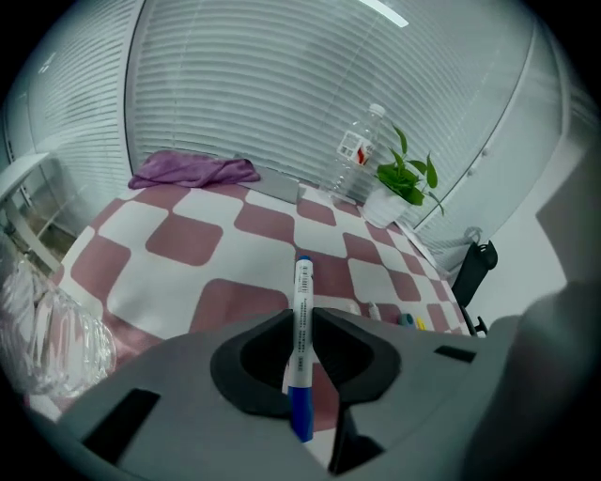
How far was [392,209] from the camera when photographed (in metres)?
0.288

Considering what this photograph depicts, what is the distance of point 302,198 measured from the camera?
296 millimetres

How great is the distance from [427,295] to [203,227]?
1.404ft

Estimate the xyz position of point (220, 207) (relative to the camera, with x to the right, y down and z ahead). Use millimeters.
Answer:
(-121, -49, 193)

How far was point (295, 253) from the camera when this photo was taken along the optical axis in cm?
18.7

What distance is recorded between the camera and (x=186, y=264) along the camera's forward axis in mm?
122

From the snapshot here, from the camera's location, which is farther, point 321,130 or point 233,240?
point 321,130

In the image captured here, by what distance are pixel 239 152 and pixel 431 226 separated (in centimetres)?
84.1

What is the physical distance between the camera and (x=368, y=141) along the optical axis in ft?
0.730

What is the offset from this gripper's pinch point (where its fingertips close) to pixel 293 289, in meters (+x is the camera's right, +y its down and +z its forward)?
(-0.016, 0.002, 0.040)

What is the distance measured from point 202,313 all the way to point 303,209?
0.746ft

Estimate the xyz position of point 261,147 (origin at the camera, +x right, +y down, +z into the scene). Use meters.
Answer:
(-0.099, -0.236, 0.315)

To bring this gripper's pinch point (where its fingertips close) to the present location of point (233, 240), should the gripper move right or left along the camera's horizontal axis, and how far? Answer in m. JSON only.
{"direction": "left", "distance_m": 0.090}

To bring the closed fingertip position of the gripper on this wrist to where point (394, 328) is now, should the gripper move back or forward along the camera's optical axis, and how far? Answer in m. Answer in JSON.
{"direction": "back", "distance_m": 0.051}

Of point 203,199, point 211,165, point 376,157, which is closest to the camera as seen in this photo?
point 203,199

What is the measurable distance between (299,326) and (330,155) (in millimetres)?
388

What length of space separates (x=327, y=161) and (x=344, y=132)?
0.281ft

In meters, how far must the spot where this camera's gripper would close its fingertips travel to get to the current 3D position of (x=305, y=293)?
0.010

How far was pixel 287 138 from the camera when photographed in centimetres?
30.6

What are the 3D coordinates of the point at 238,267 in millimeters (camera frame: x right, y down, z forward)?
(-68, 30, 144)

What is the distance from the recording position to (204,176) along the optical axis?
0.650ft

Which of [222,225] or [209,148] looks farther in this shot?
[209,148]

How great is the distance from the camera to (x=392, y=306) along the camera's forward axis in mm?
182

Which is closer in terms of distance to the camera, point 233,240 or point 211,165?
point 233,240

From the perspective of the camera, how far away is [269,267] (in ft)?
0.521

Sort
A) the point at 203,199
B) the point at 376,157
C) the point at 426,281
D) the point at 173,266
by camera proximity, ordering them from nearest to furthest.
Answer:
the point at 173,266 → the point at 203,199 → the point at 426,281 → the point at 376,157

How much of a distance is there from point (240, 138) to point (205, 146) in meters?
0.101
